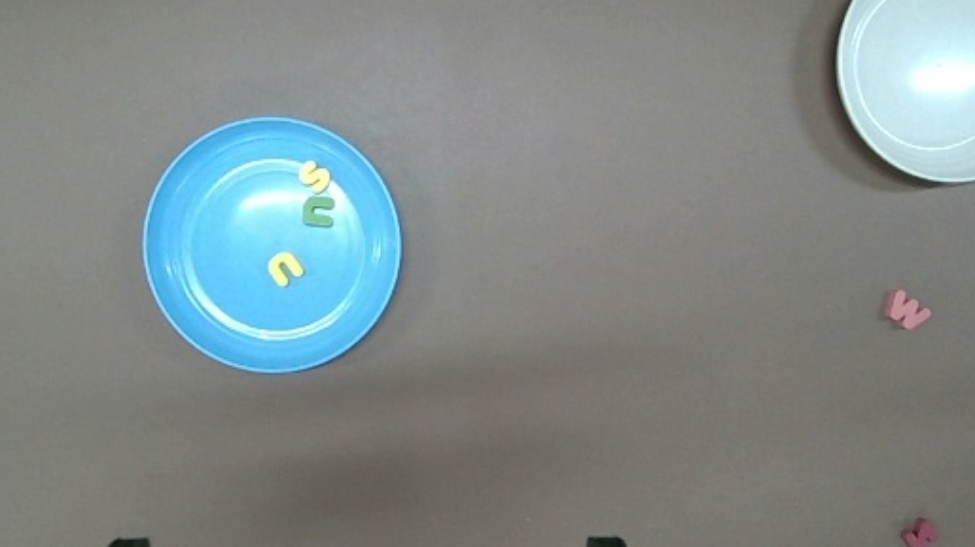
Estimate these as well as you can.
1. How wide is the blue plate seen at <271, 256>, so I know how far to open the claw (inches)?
That'd be about 7.8 inches.
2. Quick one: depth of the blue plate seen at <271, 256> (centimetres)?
It's about 58.4 centimetres away.
